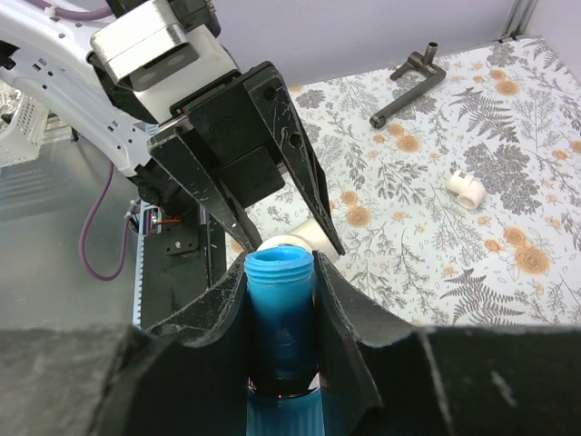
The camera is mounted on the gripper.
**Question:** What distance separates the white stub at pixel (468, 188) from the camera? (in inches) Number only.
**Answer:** 22.1

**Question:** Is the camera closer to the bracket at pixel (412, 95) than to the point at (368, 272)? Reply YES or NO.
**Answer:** NO

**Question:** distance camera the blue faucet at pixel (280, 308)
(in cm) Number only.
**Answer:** 10.6

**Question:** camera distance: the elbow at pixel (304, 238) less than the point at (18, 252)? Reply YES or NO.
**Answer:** YES

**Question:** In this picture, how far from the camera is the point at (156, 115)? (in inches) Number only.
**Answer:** 8.6

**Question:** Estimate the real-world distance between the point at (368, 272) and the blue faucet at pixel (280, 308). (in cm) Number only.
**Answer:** 46.9

